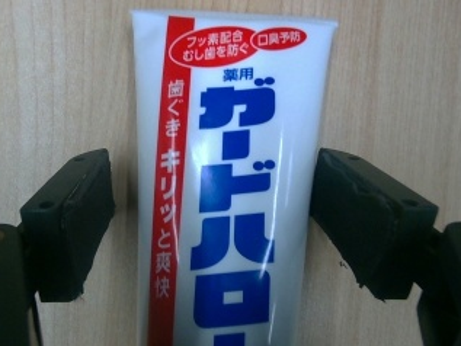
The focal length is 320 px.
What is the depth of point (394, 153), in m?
0.106
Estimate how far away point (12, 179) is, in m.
0.104
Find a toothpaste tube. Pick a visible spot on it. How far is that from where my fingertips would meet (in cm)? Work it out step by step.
Where the fingertips would meet: pixel (218, 180), depth ≈ 11.2 cm
Toothpaste tube: pixel (231, 182), depth ≈ 8.7 cm
Forward = object depth - fingertip depth = 8.7 - 11.2 = -2.5 cm
Right of the fingertips ≈ 0.1 cm
Down from the fingertips ≈ 0.0 cm
Distance = √(forward² + right² + down²) = √((-2.5)² + 0.1² + 0.0²) = 2.5 cm
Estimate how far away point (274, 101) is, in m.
0.087
